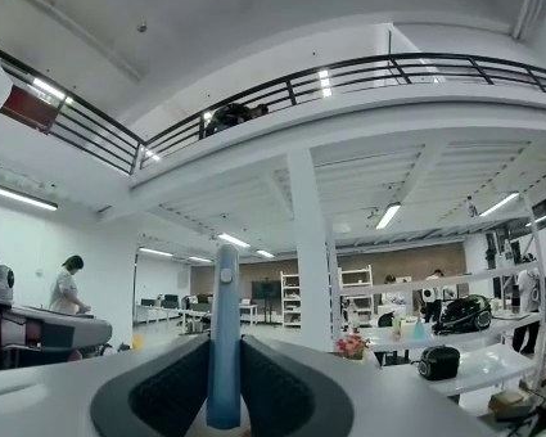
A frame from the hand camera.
Measured from the camera, the point at (145, 165) sits behind the point at (159, 180) by 65 cm.
The estimated depth of the point at (266, 291) from the camera is 626 cm.
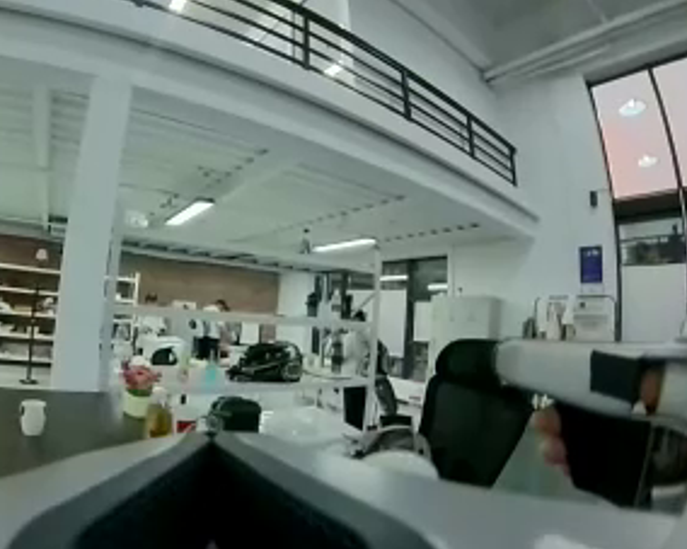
Measured from the camera, the point at (378, 194) sits behind the point at (10, 143) by 202 cm.
The estimated depth of the point at (281, 158) from the camera is 291 cm.
